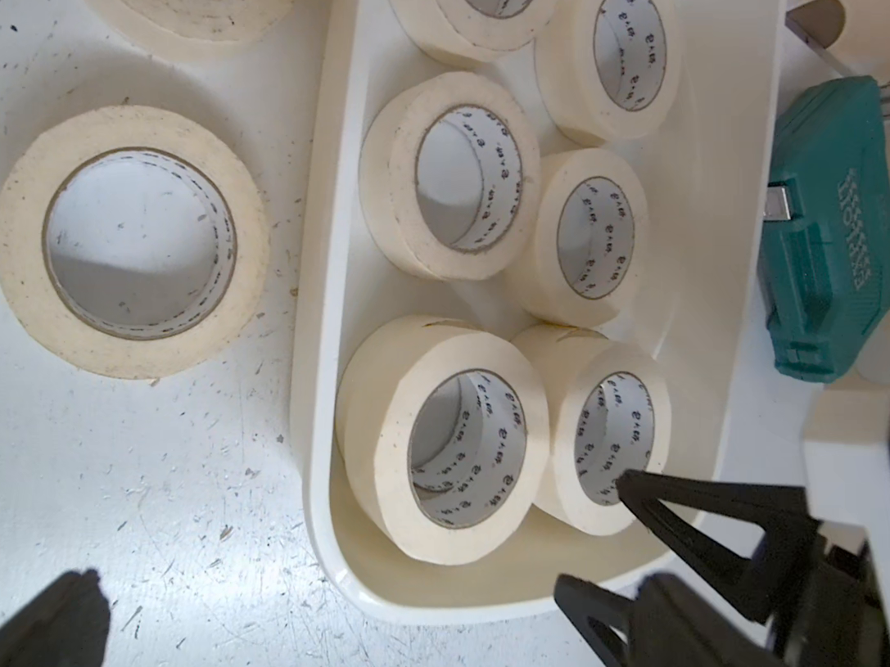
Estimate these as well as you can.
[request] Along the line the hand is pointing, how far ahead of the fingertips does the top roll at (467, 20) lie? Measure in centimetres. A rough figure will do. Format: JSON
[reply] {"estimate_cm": 28}
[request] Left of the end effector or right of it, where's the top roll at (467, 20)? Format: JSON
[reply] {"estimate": "right"}
